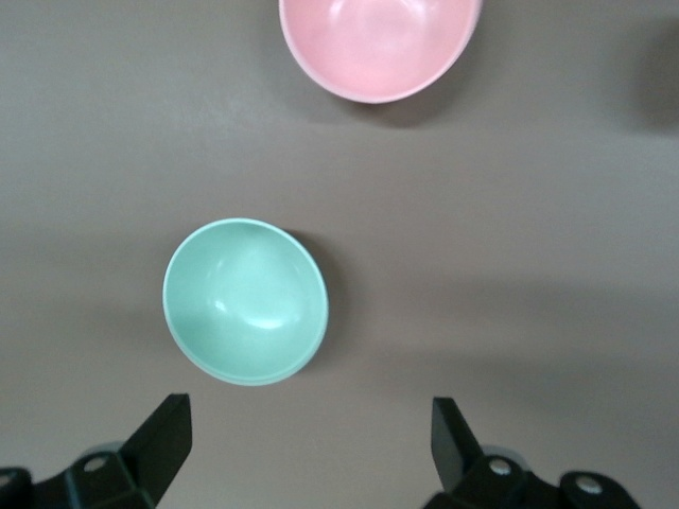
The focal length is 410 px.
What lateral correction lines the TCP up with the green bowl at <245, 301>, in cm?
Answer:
Maybe 7.5 cm to the left.
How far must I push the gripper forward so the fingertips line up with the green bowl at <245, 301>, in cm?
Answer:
Estimated 21.1 cm.
